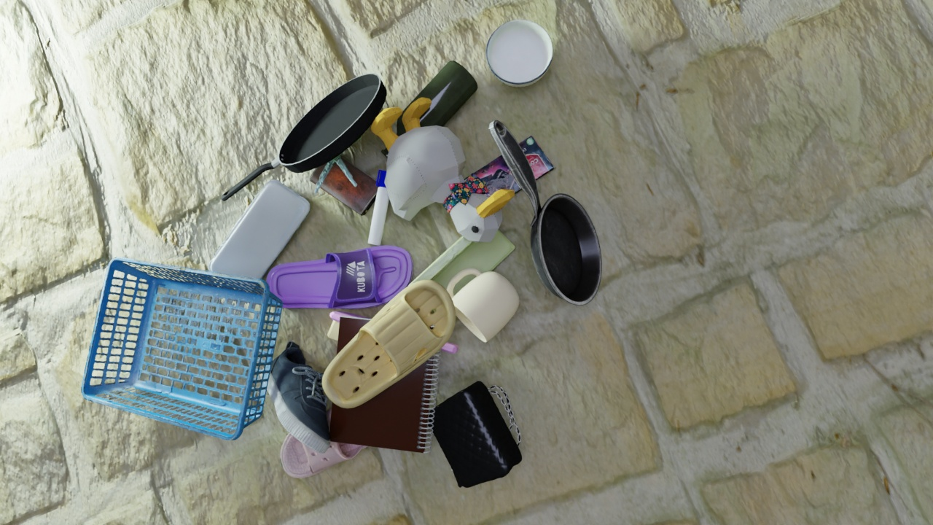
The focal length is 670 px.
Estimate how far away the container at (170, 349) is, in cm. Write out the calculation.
Edge pixels: (93, 329), (272, 364)
Physical span across the view ≈ 31.3 cm
Apparent span = √((272 − 93)² + (364 − 329)²) = 182 px
Distance from the camera = focal length × physical span ÷ apparent span = 670 × 31.3 ÷ 182 = 115.2 cm
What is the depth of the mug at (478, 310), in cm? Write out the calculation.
Edge pixels: (457, 273), (506, 325)
Physical span across the view ≈ 12.1 cm
Apparent span = √((506 − 457)² + (325 − 273)²) = 71 px
Distance from the camera = focal length × physical span ÷ apparent span = 670 × 12.1 ÷ 71 = 114.2 cm
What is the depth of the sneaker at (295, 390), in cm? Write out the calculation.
Edge pixels: (289, 341), (316, 452)
Physical span across the view ≈ 19.0 cm
Apparent span = √((316 − 289)² + (452 − 341)²) = 114 px
Distance from the camera = focal length × physical span ÷ apparent span = 670 × 19.0 ÷ 114 = 111.7 cm
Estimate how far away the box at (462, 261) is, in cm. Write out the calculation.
Edge pixels: (413, 282), (514, 246)
Physical span across the view ≈ 18.7 cm
Apparent span = √((514 − 413)² + (282 − 246)²) = 107 px
Distance from the camera = focal length × physical span ÷ apparent span = 670 × 18.7 ÷ 107 = 117.1 cm
